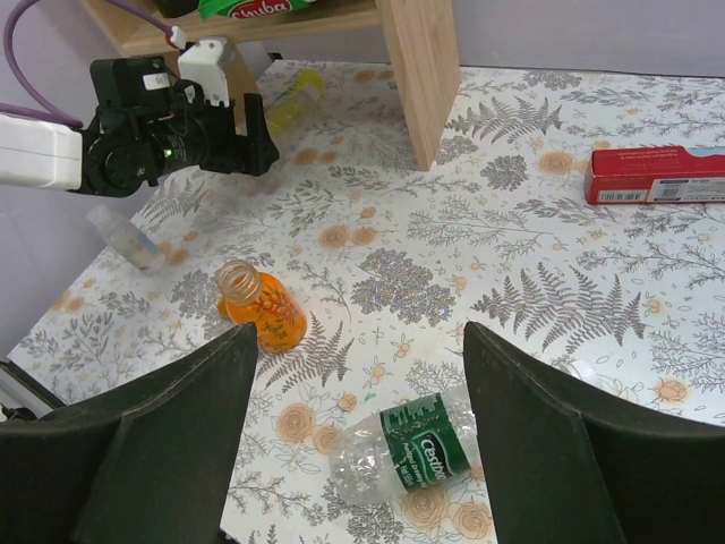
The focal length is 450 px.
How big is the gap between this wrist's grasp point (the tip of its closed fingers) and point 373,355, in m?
0.32

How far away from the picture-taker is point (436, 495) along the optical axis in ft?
1.23

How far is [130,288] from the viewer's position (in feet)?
2.08

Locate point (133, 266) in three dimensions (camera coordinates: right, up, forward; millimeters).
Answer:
(-342, 15, 659)

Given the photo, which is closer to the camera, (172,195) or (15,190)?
(15,190)

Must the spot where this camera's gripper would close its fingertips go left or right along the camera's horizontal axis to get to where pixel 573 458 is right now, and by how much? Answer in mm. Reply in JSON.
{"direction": "right", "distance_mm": 35}

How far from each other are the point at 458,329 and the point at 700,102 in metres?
0.41

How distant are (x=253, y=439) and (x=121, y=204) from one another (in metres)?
0.50

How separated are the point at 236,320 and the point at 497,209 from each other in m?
0.32

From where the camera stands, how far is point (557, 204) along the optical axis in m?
0.50

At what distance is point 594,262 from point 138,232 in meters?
0.56

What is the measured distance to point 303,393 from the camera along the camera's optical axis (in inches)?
18.21

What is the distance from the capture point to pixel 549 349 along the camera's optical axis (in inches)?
16.36

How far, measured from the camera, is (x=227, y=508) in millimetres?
418

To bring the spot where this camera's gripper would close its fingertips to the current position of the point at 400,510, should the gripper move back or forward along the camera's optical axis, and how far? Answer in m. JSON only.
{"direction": "forward", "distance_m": 0.227}

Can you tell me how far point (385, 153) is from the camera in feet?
2.09

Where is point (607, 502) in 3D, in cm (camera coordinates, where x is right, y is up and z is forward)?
(3.4, -3.2, 6.2)

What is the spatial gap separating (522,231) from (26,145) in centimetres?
47.4

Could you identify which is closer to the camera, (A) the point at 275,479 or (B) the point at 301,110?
(A) the point at 275,479

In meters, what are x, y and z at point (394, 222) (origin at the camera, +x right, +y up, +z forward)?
(0.040, 0.068, 0.559)

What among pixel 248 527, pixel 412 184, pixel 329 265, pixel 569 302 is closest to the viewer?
pixel 248 527

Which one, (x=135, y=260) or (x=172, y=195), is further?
(x=172, y=195)

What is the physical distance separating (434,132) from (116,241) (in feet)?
1.46

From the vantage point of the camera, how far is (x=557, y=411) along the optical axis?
0.08 metres

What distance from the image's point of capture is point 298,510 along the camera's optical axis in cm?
39.9

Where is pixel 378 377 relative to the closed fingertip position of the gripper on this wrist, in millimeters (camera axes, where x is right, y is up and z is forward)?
(18, -83, 300)

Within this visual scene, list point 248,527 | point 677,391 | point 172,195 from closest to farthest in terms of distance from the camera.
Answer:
point 677,391 < point 248,527 < point 172,195
